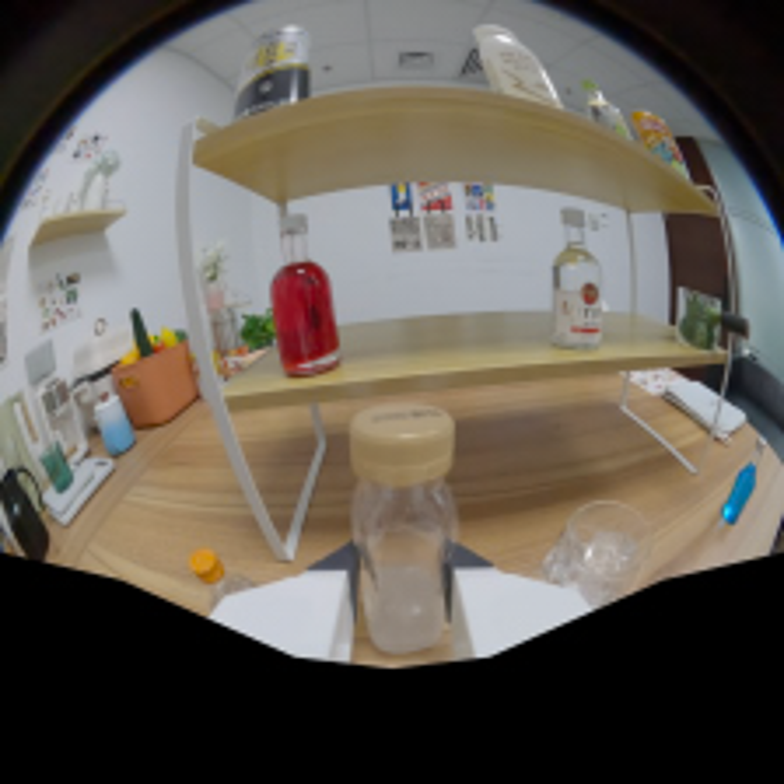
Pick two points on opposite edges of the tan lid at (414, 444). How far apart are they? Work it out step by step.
True size ≈ 3.0 cm
Endpoints: (351, 444), (453, 444)
Size in the image = 453 - 351 = 102 px
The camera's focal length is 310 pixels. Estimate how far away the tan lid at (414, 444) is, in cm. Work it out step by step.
Depth = focal length × true size / size in the image = 310 × 3.0 / 102 = 9.1 cm
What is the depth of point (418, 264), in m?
1.840
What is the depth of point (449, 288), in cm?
190.2
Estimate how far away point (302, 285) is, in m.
0.161
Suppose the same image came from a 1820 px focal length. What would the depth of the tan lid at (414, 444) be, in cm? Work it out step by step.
Depth = focal length × true size / size in the image = 1820 × 3.0 / 102 = 53.5 cm
